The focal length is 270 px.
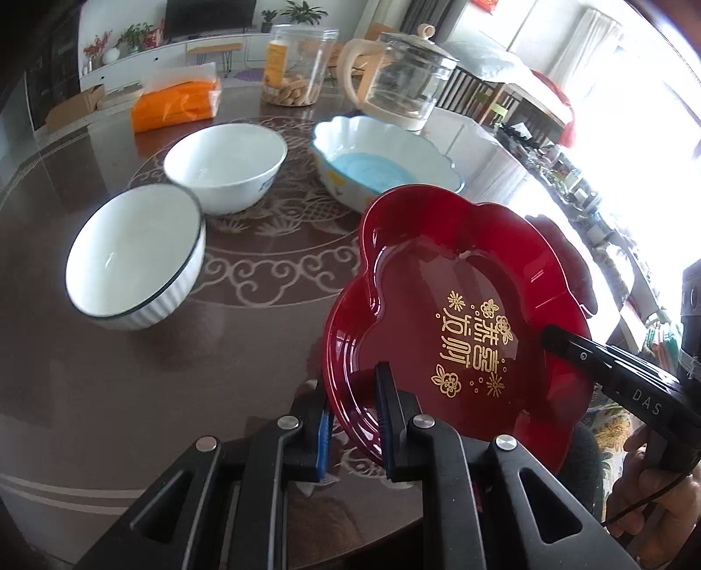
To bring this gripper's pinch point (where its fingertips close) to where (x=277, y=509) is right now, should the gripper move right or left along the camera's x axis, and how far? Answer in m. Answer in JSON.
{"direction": "left", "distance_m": 0.017}

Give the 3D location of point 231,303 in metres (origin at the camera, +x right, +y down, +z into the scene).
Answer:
(-0.094, 0.001, 0.193)

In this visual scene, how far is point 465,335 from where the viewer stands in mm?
150

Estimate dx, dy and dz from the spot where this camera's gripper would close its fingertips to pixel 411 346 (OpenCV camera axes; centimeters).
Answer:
(3.1, -1.1, 1.0)

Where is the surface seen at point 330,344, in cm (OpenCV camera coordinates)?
(-0.9, 1.6, 9.8)

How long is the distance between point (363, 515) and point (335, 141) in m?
0.375

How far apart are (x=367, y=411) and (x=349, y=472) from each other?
0.275 ft

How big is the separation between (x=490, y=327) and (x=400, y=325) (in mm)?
64

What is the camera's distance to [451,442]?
6.7cm

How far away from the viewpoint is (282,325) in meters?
0.196

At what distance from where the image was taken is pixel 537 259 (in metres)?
0.161

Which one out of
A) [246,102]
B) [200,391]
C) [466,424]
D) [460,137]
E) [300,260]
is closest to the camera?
[466,424]

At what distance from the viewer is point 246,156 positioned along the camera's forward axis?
0.232m

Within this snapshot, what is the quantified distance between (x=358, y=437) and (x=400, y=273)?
0.320ft

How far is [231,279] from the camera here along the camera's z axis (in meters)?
0.202

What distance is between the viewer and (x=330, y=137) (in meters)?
0.276

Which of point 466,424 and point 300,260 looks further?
point 300,260

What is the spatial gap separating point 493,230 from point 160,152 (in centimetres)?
39.9

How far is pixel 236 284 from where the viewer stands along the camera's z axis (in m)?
0.201

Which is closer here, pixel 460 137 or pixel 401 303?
pixel 401 303

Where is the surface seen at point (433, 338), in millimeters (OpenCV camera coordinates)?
(44, 21, 145)

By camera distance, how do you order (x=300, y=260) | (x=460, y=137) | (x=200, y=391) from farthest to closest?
(x=460, y=137) > (x=300, y=260) > (x=200, y=391)

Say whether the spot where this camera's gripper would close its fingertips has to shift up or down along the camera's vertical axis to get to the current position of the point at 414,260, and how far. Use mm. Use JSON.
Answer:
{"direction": "up", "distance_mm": 60}

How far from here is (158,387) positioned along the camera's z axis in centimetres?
14.6

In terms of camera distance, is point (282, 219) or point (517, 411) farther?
point (282, 219)

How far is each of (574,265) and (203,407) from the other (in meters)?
0.510

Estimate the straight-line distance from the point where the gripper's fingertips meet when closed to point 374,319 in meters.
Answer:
0.029
